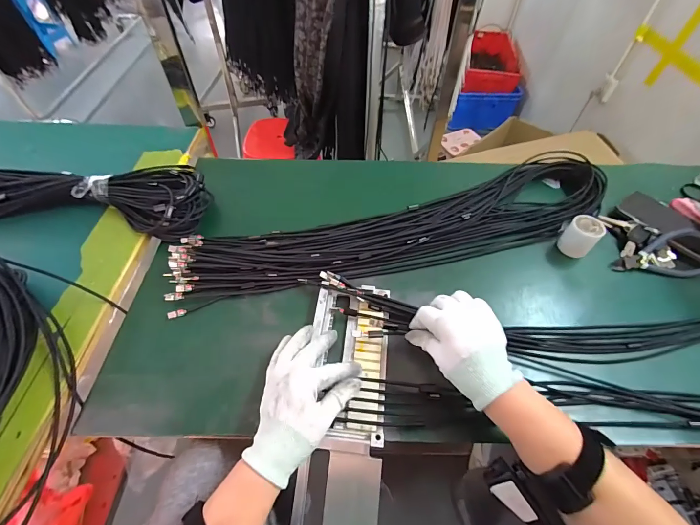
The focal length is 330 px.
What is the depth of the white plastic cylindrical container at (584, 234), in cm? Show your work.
Edge pixels: (596, 218), (563, 254)
Actual size ≈ 7.8 cm
Apparent size = √((596 − 563)² + (254 − 218)²) = 49 px
Distance = focal length × actual size / apparent size = 330 × 7.8 / 49 = 52.5 cm
